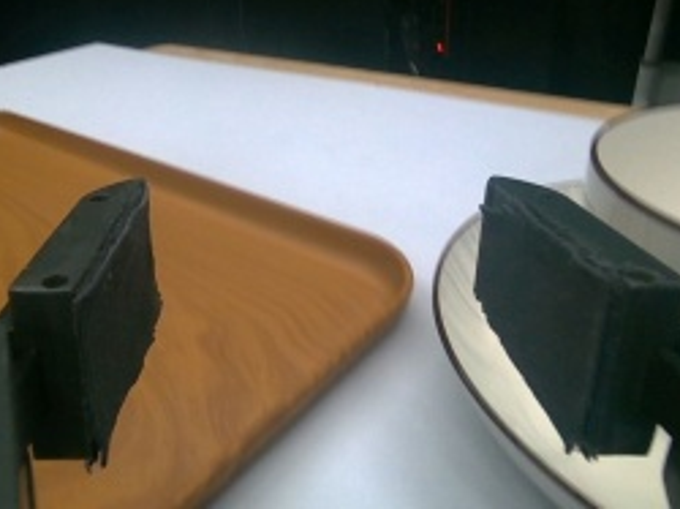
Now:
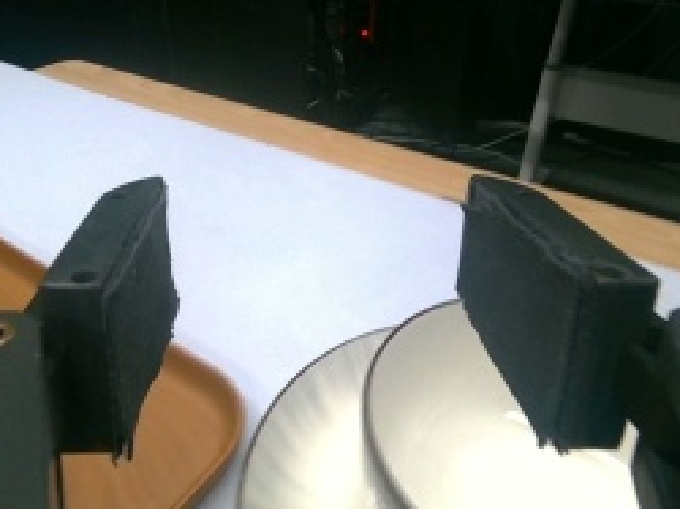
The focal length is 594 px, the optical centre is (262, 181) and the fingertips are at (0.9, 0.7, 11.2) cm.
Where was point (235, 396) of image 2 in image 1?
[396, 253]
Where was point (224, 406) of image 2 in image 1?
[381, 267]
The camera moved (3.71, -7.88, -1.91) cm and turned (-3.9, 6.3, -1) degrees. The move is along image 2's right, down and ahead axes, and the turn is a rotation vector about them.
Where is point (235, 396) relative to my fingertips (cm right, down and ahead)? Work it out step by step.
In image 1: (396, 253)
Lens distortion: small
Corrected for the turn = (396, 253) rotated by (3.9, -6.3, 1) degrees = (327, 213)
Shift in y = 213 − 396 = -183 px
Pixels from centre = 213 − 181 = 32 px
Depth = (focal length × move down − pixels from centre × move ahead) ÷ shift = (594 × (-7.88) − 32 × (-1.91)) ÷ (-183) = (-4680.72 − (-61.12)) ÷ (-183) = -4619.6 ÷ (-183) = 25.2 cm
Right of the camera = (x − centre x) × depth ÷ focal length = (235 − 262) × 25.2 ÷ 594 = -1.1 cm
Down from the camera = (y − centre y) × depth ÷ focal length = (396 − 181) × 25.2 ÷ 594 = 9.1 cm
Offset = (right, down, depth) − fingertips = (-1.1, 9.1, 25.2) − (0.9, 0.7, 11.2) = (-2.0, 8.4, 14.0) cm
Would closing now pinch that exact spot? no
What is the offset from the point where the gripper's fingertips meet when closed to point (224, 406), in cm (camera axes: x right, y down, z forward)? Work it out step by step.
In image 1: (381, 267)
Lens distortion: small
Corrected for the turn = (381, 267) rotated by (3.9, -6.3, 1) degrees = (312, 226)
Shift in y = 226 − 406 = -180 px
Pixels from centre = 226 − 181 = 45 px
Depth = (focal length × move down − pixels from centre × move ahead) ÷ shift = (594 × (-7.88) − 45 × (-1.91)) ÷ (-180) = (-4680.72 − (-85.95)) ÷ (-180) = -4594.77 ÷ (-180) = 25.5 cm
Right of the camera = (x − centre x) × depth ÷ focal length = (224 − 262) × 25.5 ÷ 594 = -1.6 cm
Down from the camera = (y − centre y) × depth ÷ focal length = (406 − 181) × 25.5 ÷ 594 = 9.7 cm
Offset = (right, down, depth) − fingertips = (-1.6, 9.7, 25.5) − (0.9, 0.7, 11.2) = (-2.5, 9.0, 14.3) cm
Would closing now pinch that exact spot? no
